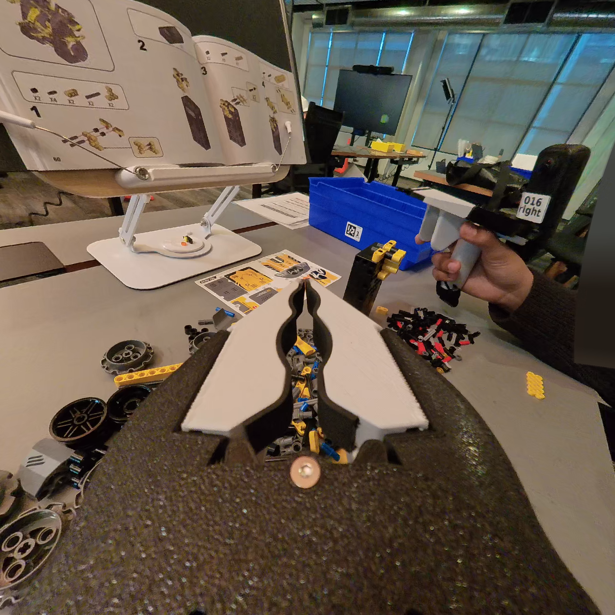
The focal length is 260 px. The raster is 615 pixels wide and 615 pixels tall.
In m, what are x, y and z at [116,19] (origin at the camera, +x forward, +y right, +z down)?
(0.219, -0.162, -0.245)

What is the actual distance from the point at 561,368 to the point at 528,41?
23.925 feet

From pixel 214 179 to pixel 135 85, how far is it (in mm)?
100

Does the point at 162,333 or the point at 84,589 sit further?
the point at 162,333

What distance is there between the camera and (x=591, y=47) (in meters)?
4.168

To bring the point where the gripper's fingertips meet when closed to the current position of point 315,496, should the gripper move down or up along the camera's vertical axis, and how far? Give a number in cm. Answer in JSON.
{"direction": "down", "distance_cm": 5.0}

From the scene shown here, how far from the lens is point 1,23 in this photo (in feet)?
0.585

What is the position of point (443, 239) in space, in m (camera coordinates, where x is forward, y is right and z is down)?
(0.306, 0.162, -0.080)

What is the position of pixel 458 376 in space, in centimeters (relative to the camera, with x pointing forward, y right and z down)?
(29.3, 17.1, 7.8)

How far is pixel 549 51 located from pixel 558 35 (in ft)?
0.619

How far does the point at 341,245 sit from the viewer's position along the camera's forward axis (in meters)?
0.558

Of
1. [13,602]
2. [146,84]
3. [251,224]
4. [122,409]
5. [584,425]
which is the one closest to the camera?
[13,602]

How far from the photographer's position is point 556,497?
0.662 feet

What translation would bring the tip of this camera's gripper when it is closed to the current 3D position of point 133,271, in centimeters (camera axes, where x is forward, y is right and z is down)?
(19.8, -23.7, -3.5)

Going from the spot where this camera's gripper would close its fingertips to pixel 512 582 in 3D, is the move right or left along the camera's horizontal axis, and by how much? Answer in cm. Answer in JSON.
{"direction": "right", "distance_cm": 3.1}

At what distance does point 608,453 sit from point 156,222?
27.51 inches

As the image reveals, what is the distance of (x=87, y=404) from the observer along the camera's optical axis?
0.183m

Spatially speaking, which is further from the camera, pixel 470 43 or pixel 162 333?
pixel 470 43

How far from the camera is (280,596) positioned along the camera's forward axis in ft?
0.124

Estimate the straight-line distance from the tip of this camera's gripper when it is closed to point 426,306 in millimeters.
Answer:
317

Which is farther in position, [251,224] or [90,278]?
[251,224]

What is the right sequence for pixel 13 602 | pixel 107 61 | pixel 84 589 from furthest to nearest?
pixel 107 61
pixel 13 602
pixel 84 589

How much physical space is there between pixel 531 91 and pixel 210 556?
24.477 ft

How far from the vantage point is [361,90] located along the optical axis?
16.317ft

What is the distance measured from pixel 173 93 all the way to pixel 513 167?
2712mm

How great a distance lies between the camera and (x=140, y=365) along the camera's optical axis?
230 millimetres

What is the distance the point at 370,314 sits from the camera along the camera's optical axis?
1.197ft
